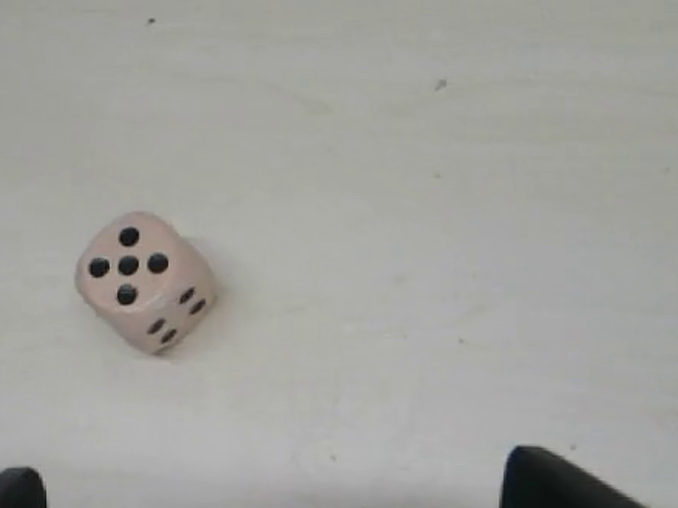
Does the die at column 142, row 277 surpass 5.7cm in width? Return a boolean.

false

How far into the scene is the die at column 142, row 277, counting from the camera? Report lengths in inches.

7.8

